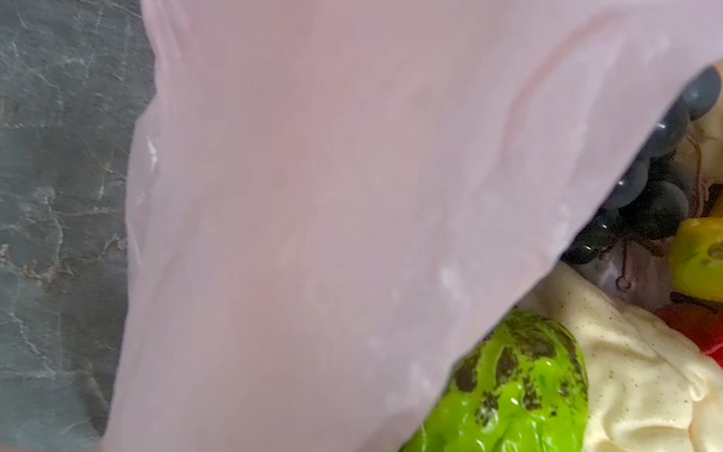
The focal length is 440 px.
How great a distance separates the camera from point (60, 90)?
148 mm

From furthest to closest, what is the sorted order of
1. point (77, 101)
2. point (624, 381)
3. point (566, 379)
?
point (77, 101) → point (624, 381) → point (566, 379)

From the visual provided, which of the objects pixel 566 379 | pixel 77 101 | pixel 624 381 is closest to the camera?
pixel 566 379

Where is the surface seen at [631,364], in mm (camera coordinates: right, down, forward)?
(80, 38, 125)

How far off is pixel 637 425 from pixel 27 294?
0.597 ft

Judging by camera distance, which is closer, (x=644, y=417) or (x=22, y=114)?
(x=644, y=417)

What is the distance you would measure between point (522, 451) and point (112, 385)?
0.120 meters

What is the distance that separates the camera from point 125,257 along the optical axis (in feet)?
0.470

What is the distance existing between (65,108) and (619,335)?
0.607 ft

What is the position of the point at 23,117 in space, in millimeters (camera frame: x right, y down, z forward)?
(-104, -31, 143)

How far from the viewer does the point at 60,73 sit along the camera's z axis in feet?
0.488

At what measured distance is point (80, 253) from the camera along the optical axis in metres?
0.140

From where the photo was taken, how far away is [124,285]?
0.142 m

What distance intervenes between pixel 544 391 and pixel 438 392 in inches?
0.97

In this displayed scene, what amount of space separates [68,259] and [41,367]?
3.1cm

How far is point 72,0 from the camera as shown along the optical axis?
0.154m

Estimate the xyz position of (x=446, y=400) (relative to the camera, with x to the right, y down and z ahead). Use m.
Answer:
(0.020, 0.038, 0.098)

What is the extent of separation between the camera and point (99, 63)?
0.153 metres

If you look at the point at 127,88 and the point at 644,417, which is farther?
the point at 127,88

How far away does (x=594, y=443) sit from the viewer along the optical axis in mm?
122

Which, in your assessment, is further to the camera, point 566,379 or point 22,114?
point 22,114

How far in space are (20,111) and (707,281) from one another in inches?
8.82

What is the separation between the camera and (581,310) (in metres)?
0.135
